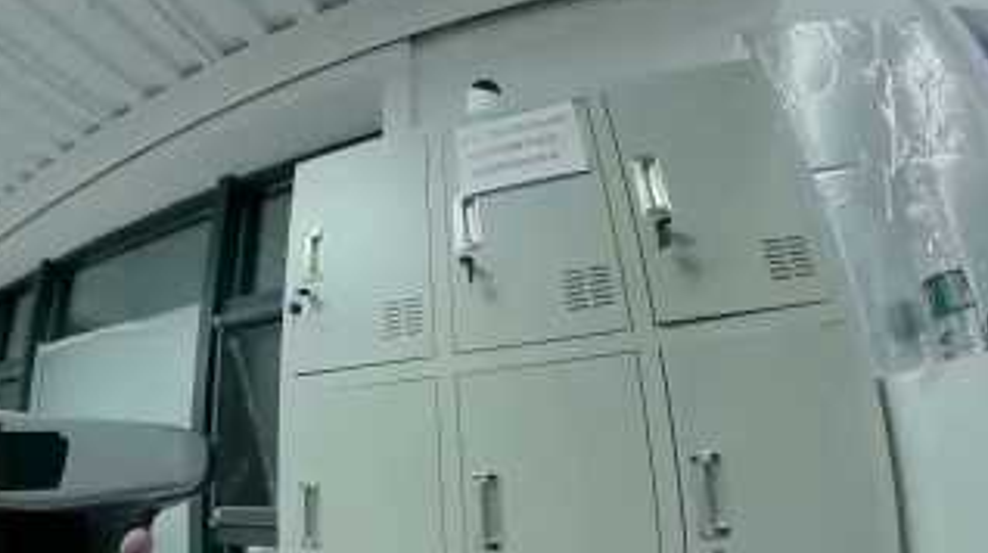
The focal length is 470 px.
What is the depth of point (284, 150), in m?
1.909
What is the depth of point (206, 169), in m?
1.954
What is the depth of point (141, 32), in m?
1.428
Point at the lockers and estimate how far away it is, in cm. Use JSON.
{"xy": [567, 402], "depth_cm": 63.1}
